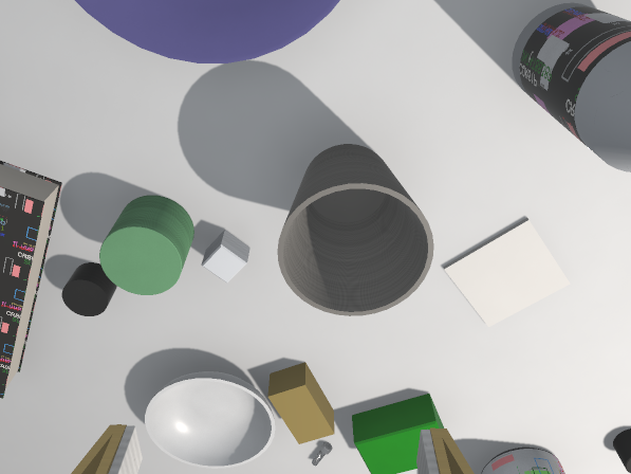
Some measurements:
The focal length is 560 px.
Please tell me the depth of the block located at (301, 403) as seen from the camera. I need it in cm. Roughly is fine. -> 45
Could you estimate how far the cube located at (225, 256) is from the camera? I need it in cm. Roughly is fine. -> 38
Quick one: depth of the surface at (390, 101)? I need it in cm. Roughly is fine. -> 35
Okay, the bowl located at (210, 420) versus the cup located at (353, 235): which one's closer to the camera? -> cup
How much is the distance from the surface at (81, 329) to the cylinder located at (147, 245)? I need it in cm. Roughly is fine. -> 14
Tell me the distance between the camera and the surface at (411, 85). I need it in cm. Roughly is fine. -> 35
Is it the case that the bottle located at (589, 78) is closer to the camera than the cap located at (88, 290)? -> Yes.
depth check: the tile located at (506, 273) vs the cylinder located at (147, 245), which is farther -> tile
